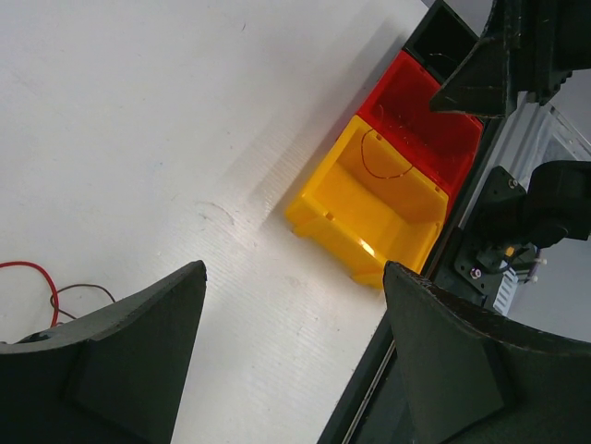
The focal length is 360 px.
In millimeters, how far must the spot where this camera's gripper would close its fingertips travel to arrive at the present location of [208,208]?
247

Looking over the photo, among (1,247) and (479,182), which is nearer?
(1,247)

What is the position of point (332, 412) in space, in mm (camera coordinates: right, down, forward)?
(37, 195, 382)

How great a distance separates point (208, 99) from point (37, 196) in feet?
0.64

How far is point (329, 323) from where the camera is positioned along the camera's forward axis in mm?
402

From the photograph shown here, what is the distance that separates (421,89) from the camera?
443 mm

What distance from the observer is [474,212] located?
20.17 inches

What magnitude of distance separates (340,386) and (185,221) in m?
0.24

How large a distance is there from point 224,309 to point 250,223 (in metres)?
0.09

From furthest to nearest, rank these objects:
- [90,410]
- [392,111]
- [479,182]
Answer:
[479,182] → [392,111] → [90,410]

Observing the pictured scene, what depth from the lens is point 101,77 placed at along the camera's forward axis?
363 mm

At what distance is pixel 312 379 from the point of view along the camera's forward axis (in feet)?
1.25

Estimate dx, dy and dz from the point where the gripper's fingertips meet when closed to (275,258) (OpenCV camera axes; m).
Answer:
(-0.022, 0.016, 0.244)

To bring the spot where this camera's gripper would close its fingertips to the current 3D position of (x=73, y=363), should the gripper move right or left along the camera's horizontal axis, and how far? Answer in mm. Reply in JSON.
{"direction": "left", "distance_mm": 38}

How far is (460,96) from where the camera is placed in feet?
1.06

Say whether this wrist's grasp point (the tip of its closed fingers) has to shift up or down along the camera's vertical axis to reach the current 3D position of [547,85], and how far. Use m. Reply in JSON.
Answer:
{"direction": "up", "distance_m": 0.127}

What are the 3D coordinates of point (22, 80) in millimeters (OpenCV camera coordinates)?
(-257, -137, 335)

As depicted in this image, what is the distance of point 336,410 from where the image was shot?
0.38 metres

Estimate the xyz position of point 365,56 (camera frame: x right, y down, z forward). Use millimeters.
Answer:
(95, -239, 505)

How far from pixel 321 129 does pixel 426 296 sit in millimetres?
376

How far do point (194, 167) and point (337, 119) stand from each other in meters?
0.20

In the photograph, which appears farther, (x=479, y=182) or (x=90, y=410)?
(x=479, y=182)

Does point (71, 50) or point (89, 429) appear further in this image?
point (71, 50)

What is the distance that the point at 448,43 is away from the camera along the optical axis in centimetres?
48.8

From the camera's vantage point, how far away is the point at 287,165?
42.3 centimetres

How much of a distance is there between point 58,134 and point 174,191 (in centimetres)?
11.7

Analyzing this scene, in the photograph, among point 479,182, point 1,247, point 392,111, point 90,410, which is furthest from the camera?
point 479,182
